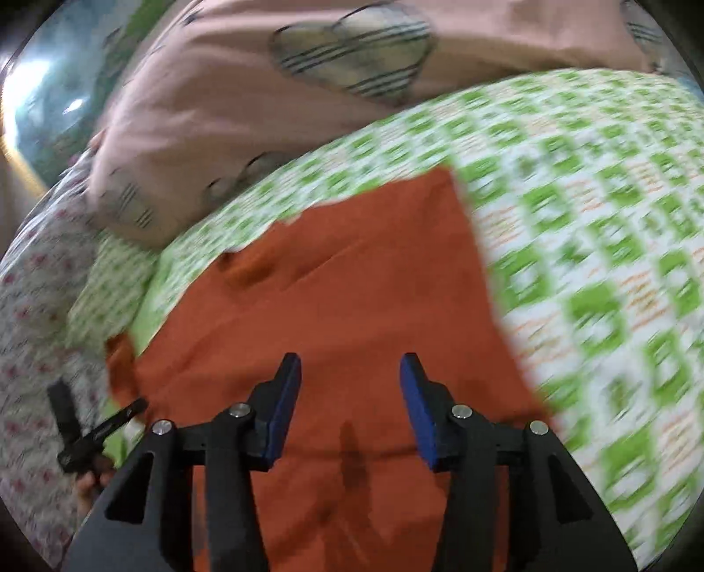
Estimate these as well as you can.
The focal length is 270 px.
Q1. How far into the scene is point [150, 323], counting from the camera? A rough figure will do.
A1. 0.45 meters

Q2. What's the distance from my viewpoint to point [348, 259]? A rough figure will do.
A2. 0.24 meters

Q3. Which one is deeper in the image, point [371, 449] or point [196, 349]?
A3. Point [196, 349]

